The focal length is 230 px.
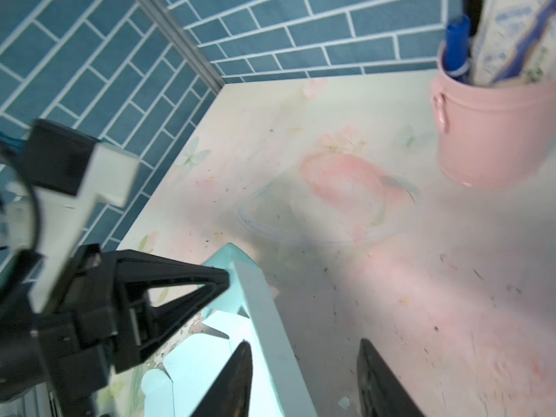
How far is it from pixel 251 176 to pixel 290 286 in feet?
0.704

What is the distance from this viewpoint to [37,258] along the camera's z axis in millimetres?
142

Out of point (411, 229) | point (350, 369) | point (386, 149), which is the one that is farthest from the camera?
point (386, 149)

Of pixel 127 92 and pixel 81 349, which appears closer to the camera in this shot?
pixel 81 349

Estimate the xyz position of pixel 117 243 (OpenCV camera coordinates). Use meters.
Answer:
(-0.405, 0.086, 0.642)

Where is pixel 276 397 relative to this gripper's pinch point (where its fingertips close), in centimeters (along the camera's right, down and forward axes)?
(-0.9, 5.9, 5.5)

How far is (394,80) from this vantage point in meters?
0.358

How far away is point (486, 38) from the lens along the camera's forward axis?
0.158 metres

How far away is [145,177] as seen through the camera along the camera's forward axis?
2.138 feet

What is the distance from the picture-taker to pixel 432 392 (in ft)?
0.593

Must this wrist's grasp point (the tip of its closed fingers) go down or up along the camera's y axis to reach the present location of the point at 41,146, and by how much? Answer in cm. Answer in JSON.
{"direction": "up", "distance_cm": 8.4}

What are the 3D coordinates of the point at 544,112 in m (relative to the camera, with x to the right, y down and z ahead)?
(0.187, -0.064, 0.150)

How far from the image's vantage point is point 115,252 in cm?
18.0

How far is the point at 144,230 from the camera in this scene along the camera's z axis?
0.557 metres

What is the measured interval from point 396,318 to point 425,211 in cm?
11.3

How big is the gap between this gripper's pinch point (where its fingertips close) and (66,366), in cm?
11.8

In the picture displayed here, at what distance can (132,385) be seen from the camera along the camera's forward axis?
0.365 metres

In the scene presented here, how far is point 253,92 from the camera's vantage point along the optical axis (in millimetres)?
579

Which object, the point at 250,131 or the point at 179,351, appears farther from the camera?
the point at 250,131

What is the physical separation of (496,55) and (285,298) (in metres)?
0.291

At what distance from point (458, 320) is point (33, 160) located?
1.027 ft

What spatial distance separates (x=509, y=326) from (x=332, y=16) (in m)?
0.431

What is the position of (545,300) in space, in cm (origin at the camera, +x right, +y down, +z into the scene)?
(21.8, 7.0, 16.8)

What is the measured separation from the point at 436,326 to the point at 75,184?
285 millimetres

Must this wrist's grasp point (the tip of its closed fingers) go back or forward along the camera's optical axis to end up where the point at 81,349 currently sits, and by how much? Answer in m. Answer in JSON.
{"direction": "forward", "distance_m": 0.035}

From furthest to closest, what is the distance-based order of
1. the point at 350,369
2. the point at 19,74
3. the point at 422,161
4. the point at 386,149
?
the point at 19,74 → the point at 386,149 → the point at 422,161 → the point at 350,369

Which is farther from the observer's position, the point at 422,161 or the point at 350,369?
the point at 422,161
